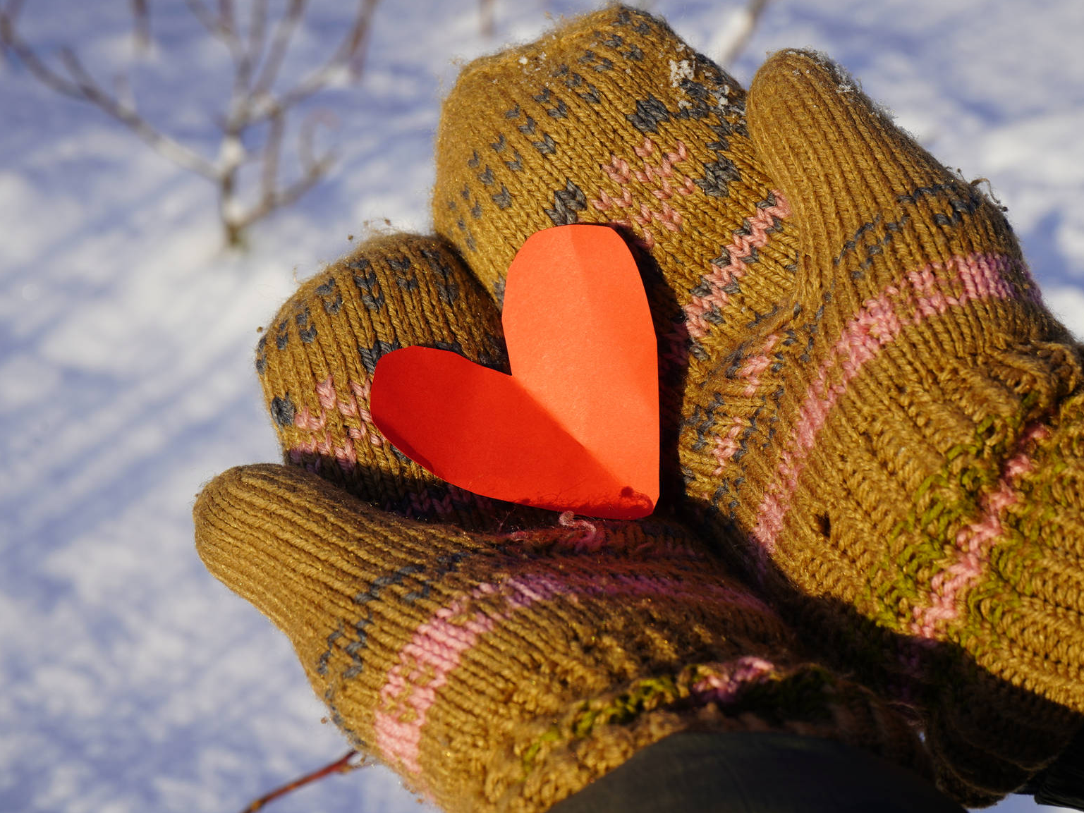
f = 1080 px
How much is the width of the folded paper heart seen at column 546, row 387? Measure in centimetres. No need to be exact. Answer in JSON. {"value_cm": 8}
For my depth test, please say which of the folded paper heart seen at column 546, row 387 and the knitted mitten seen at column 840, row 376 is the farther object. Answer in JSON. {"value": "folded paper heart"}
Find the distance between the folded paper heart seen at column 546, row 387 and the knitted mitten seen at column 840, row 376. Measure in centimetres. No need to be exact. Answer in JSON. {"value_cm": 9}
